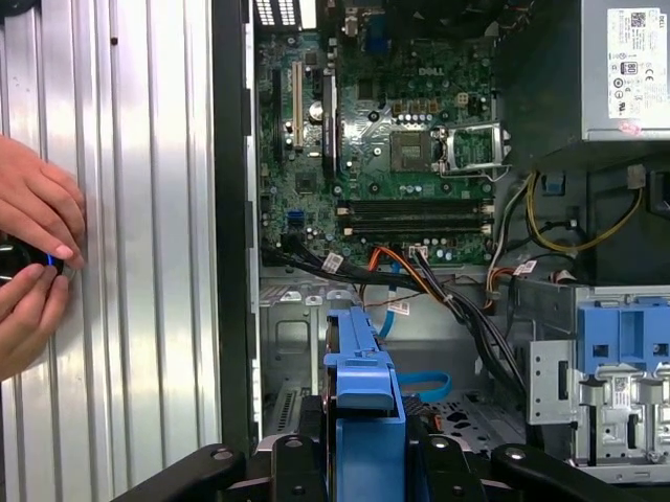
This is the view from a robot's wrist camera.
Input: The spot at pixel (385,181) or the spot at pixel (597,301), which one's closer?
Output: Between the spot at pixel (385,181) and the spot at pixel (597,301), the nearer to the camera turns out to be the spot at pixel (597,301).
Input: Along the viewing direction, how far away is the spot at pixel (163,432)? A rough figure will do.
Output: The spot at pixel (163,432) appears at a camera distance of 0.46 m.
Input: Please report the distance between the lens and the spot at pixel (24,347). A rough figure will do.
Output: The camera sees the spot at pixel (24,347) at a depth of 0.40 m.
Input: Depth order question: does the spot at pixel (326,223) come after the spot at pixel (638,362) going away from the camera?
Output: Yep.
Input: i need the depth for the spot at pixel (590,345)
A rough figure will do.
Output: Relative to the camera, the spot at pixel (590,345) sits at a depth of 0.29 m.
